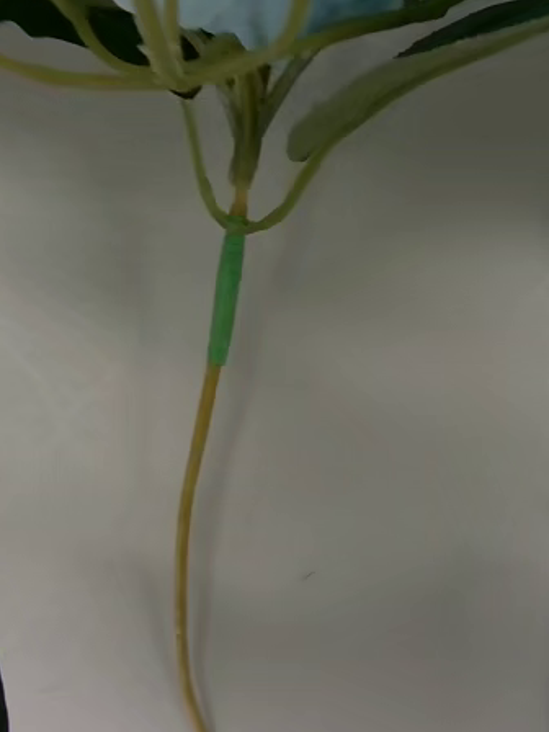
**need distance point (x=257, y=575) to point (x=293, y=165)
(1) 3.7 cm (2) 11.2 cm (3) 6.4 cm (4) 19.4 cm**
2

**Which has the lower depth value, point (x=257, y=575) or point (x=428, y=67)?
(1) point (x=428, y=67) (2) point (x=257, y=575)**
1

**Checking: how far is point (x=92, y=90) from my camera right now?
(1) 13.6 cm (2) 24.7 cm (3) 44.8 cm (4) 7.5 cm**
1

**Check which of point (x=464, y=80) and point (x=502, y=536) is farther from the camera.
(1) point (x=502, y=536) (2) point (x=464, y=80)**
1

